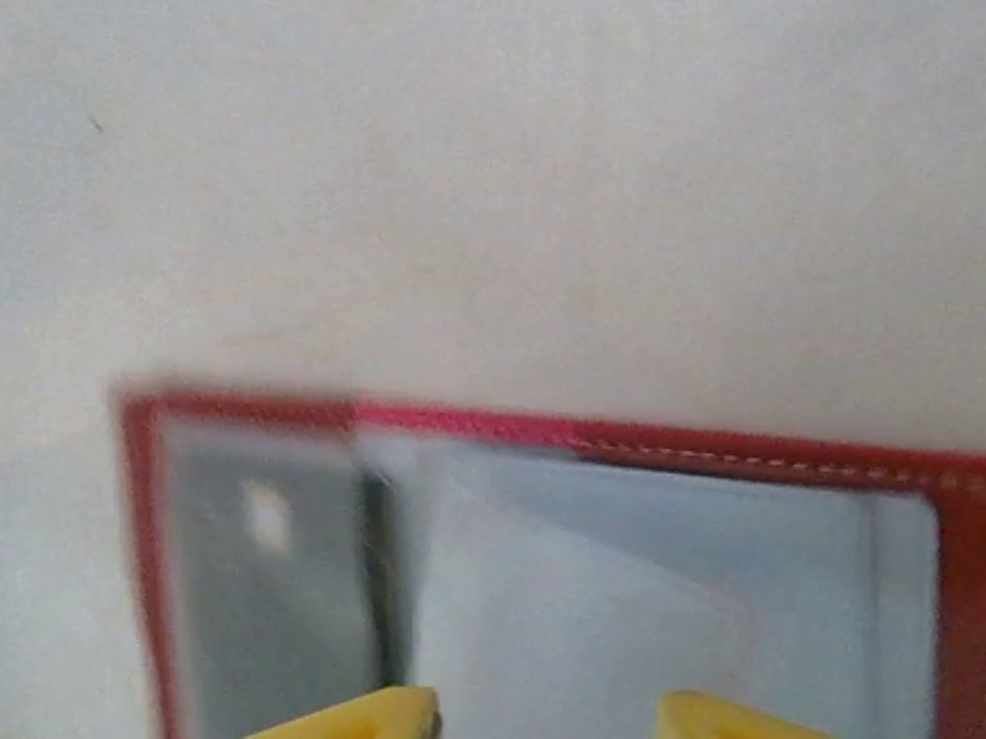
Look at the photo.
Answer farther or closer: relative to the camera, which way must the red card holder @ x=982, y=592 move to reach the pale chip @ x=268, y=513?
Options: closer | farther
farther
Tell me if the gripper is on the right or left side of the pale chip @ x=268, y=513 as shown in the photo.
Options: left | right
right
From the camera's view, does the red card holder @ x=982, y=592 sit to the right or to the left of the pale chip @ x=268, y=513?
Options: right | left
right
